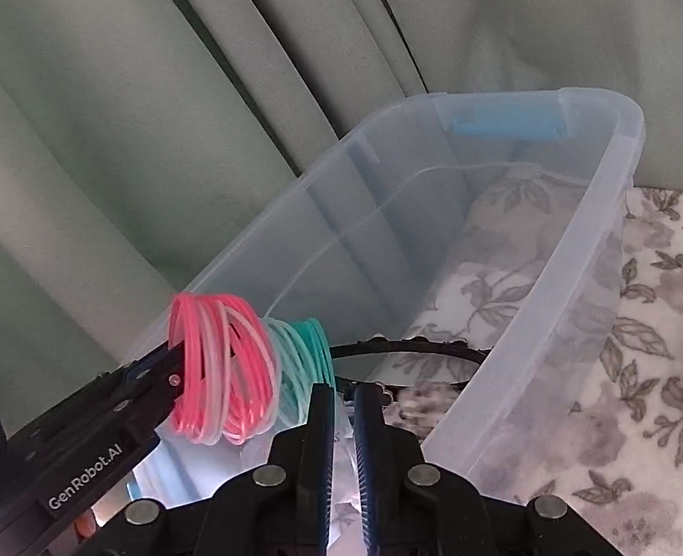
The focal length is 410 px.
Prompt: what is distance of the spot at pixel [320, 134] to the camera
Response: 34.7 centimetres.

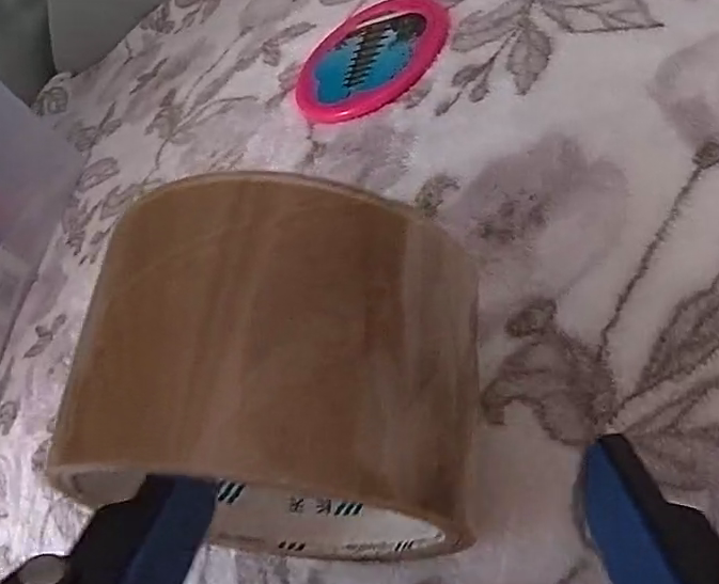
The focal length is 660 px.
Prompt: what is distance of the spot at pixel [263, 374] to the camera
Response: 9.8 centimetres.

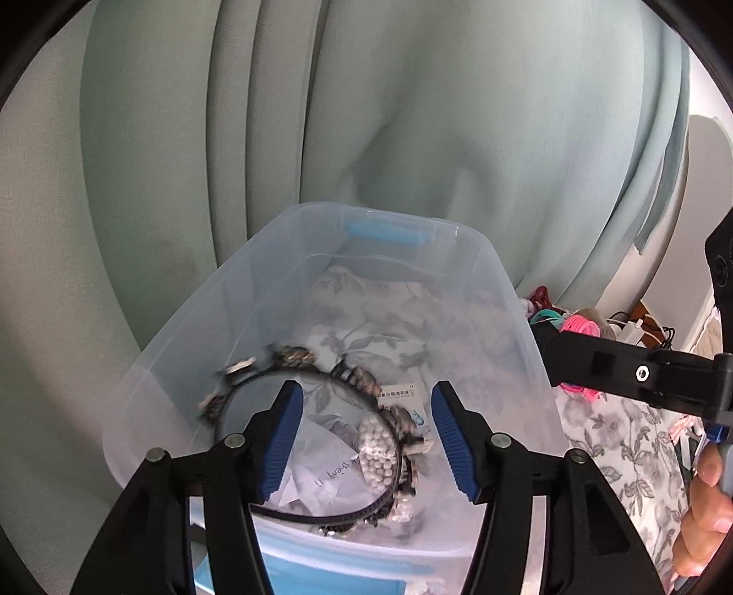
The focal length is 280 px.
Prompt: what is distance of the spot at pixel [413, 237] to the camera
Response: 29.3 centimetres.

